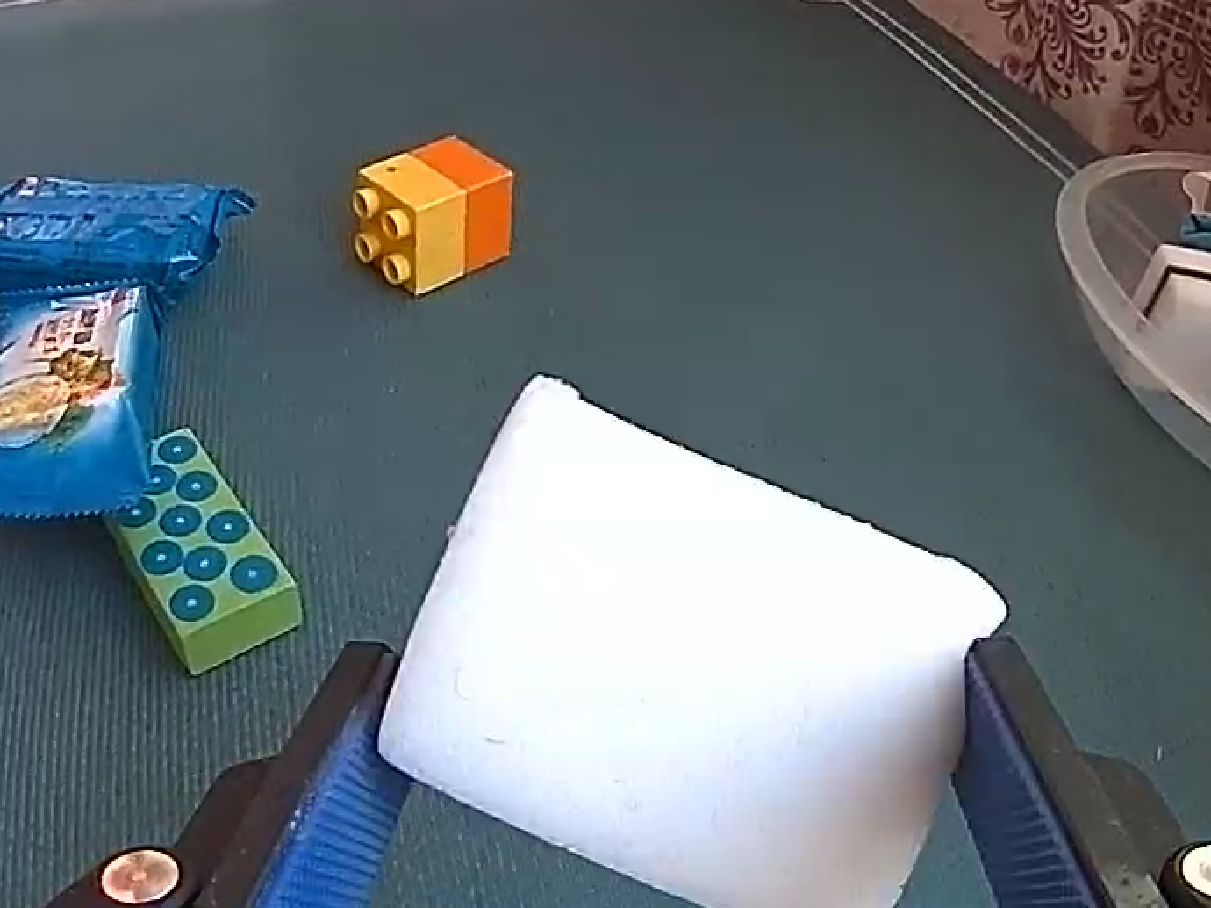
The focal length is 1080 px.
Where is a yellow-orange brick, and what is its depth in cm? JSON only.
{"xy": [437, 211], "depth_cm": 31.5}
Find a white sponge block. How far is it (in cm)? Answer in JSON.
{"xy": [683, 655], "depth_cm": 10.4}
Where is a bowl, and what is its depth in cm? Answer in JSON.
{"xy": [1139, 357], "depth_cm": 29.9}
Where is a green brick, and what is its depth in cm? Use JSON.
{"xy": [204, 550], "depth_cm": 21.5}
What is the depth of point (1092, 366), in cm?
35.0
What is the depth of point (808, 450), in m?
0.30
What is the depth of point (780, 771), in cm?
10.1
